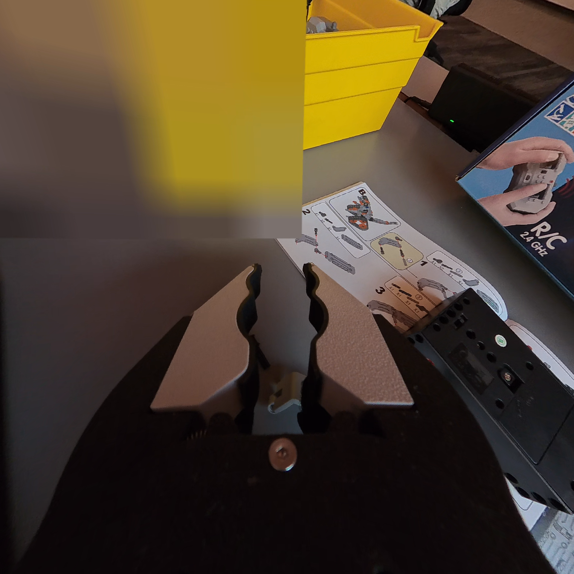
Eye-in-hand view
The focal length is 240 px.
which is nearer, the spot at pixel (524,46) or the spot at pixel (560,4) the spot at pixel (524,46)
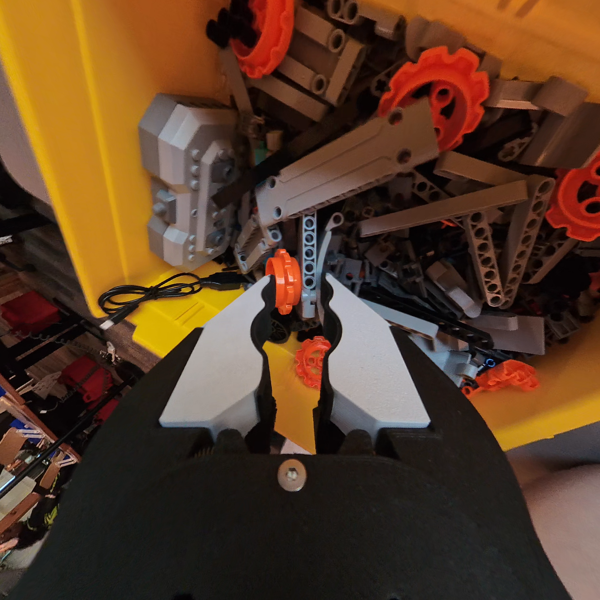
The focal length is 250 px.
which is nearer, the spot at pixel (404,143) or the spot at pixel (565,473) the spot at pixel (404,143)
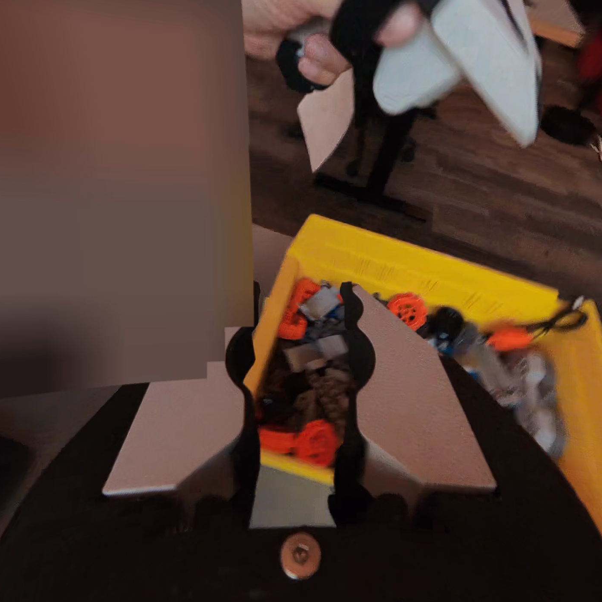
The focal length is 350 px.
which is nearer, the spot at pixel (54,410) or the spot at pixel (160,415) the spot at pixel (160,415)
